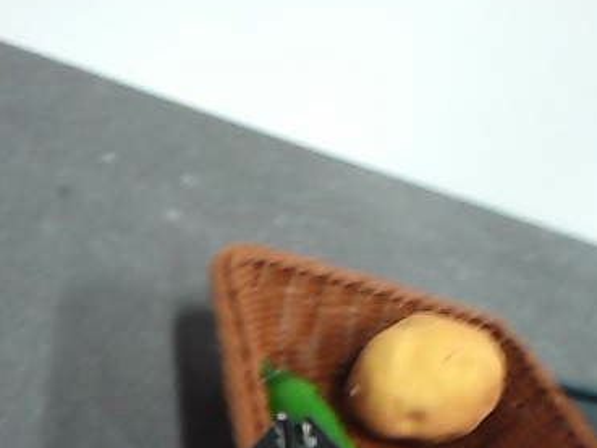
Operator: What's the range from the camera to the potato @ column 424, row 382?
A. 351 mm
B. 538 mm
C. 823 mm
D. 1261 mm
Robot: A
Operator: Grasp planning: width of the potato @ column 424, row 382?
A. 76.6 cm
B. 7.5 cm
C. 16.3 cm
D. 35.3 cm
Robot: B
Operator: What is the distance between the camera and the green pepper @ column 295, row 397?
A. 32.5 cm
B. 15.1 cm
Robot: A
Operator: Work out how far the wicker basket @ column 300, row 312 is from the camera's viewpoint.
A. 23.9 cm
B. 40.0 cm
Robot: B
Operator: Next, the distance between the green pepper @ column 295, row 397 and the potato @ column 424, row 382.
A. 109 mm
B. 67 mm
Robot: B
